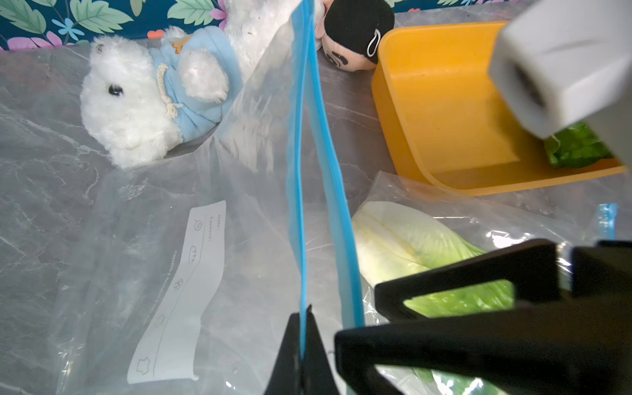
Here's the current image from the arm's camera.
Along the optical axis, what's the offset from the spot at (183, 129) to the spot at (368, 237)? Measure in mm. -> -40 mm.
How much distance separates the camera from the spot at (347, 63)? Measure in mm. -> 343 mm.
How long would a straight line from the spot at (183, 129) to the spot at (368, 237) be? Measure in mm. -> 245 mm.
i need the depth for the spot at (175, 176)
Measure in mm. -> 299 mm.
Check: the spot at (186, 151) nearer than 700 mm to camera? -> Yes.
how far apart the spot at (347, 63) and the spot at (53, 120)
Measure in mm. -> 432 mm.
